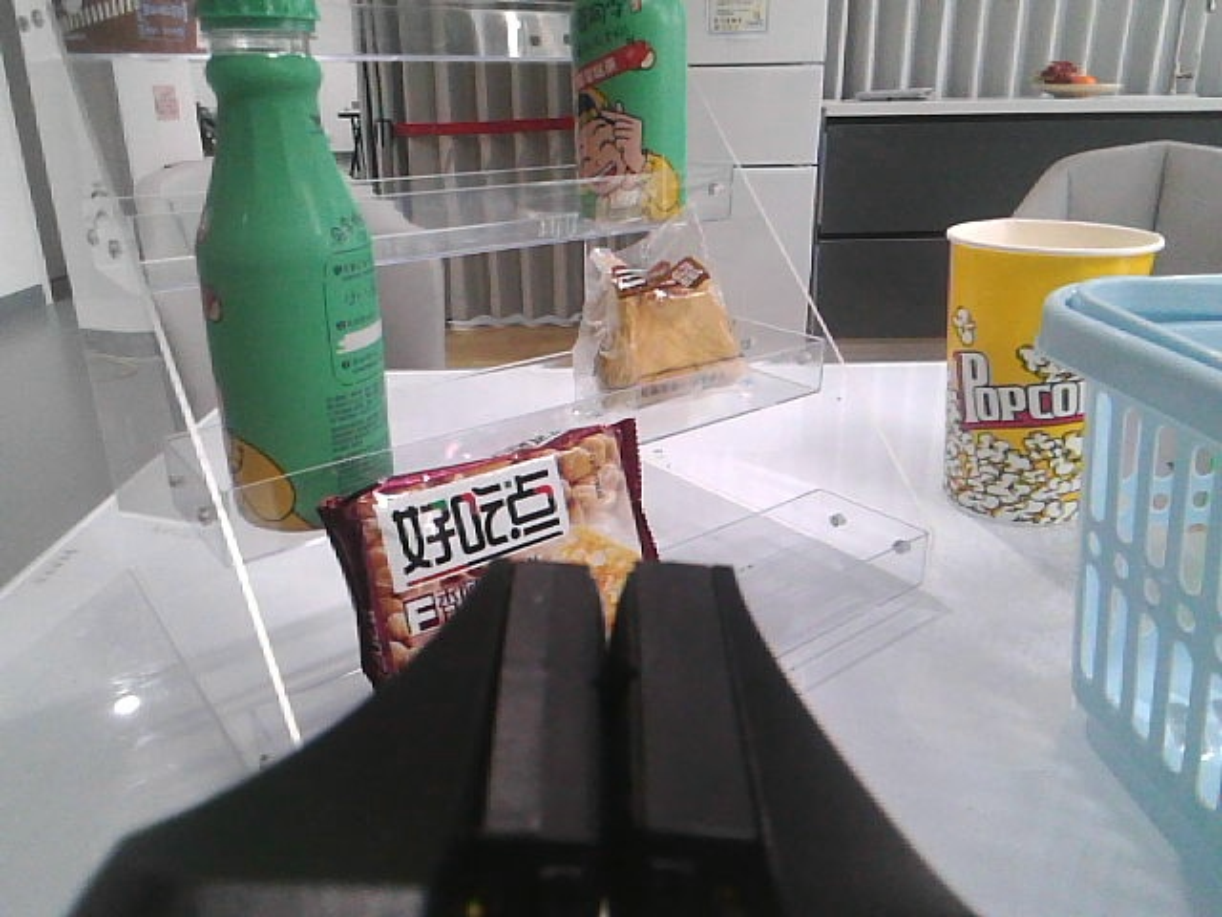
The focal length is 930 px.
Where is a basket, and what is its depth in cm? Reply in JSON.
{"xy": [1138, 335], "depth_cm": 31.8}
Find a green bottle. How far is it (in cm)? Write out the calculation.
Pixel: (281, 247)
Edges: (200, 271), (372, 249)
Apparent size = sqrt((372 - 200)**2 + (271 - 249)**2) = 173 px
Real size ~ 6.3 cm
Depth = focal length * real size / apparent size = 930 * 6.3 / 173 = 33.9 cm
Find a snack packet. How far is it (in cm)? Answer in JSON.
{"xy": [413, 535], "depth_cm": 35.1}
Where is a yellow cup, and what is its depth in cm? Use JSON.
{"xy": [1012, 402], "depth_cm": 56.7}
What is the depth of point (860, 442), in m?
0.736
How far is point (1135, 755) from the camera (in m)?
0.368
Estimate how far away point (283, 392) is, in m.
0.359
